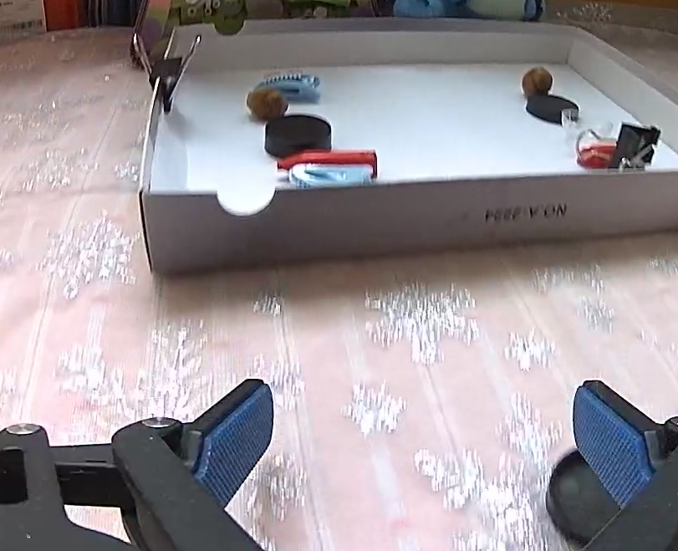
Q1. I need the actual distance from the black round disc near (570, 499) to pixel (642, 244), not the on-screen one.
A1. About 15 centimetres.

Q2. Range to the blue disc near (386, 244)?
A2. I can't answer that: there isn't a blue disc in the photo.

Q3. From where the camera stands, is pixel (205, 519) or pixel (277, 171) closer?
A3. Pixel (205, 519).

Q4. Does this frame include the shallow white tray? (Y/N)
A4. Y.

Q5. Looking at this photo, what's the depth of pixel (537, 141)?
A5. About 33 centimetres.

